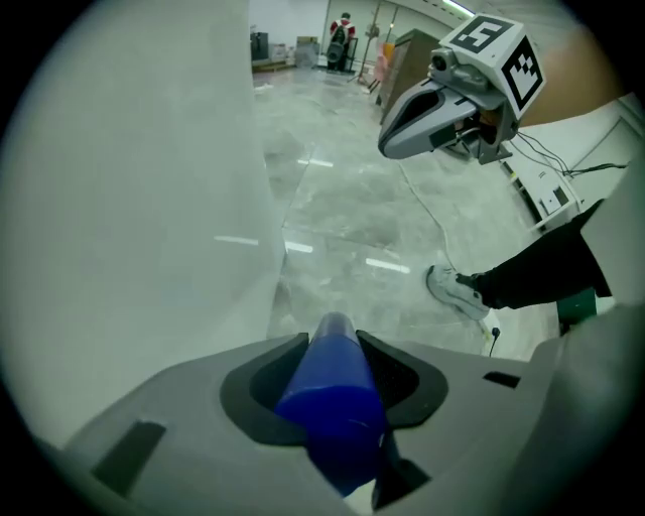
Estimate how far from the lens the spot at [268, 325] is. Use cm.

The spot at [268, 325] sits about 36.2 centimeters away.

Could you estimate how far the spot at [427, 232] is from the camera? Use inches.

I'd say 22.0 inches.

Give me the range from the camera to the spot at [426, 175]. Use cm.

Approximately 72.9 centimeters.

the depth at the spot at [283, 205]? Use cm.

Maybe 50.5 centimeters.

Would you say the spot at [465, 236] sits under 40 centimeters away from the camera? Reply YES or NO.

NO

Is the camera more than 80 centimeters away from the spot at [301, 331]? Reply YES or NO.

NO

